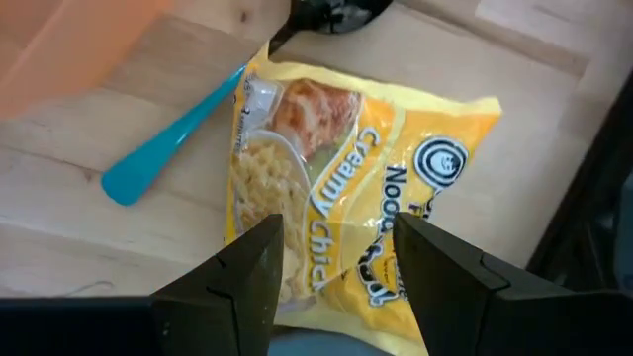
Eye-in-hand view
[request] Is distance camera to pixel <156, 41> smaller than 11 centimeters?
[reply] no
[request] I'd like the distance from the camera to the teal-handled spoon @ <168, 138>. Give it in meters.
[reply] 0.167 meters or so.
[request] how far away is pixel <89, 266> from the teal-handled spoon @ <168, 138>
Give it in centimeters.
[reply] approx 9.7 centimeters
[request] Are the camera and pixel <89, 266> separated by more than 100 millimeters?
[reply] yes
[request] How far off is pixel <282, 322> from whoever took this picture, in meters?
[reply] I'd estimate 0.155 meters.
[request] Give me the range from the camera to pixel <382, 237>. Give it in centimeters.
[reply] Roughly 12.9 centimeters.
